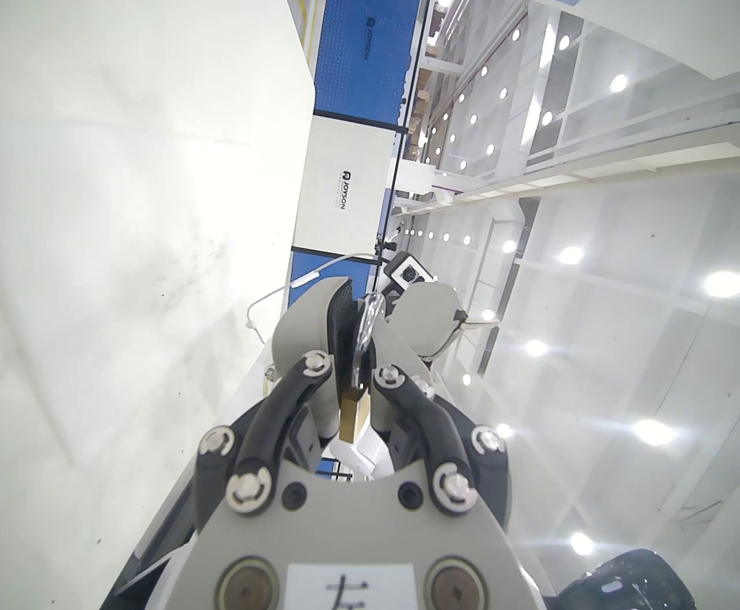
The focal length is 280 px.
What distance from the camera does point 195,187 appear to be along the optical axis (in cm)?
24.0

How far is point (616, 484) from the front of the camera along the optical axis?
2.846 meters

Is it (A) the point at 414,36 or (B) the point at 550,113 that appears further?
(B) the point at 550,113

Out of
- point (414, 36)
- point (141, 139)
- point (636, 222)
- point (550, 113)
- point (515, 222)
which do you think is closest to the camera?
point (141, 139)

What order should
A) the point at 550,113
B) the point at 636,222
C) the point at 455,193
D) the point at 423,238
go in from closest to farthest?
the point at 636,222
the point at 550,113
the point at 455,193
the point at 423,238

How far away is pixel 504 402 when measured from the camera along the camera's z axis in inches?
170.11

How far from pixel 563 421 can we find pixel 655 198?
9.203 ft

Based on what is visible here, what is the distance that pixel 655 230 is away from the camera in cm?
266.7

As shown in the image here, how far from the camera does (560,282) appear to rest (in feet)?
11.922

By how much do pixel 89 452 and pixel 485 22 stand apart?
6.983 metres

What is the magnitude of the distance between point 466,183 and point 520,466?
4.660 meters

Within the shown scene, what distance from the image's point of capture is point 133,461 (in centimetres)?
22.9

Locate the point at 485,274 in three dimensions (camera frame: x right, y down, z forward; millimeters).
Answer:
(2275, -563, 4962)

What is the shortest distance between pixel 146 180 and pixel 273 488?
21.5 centimetres

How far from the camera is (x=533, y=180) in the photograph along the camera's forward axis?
11.829ft

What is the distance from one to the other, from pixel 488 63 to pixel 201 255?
658.3cm

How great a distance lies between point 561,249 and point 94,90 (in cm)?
459.9

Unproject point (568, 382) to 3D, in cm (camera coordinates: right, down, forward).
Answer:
(269.0, 99.3, 345.6)

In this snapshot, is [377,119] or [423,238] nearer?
[377,119]

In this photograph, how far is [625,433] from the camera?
9.304 feet

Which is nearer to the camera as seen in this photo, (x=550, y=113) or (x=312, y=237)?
(x=312, y=237)

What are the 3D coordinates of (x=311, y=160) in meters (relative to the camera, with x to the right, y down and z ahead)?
(-0.483, -1.459, 2.749)

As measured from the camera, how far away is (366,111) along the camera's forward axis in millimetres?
2630
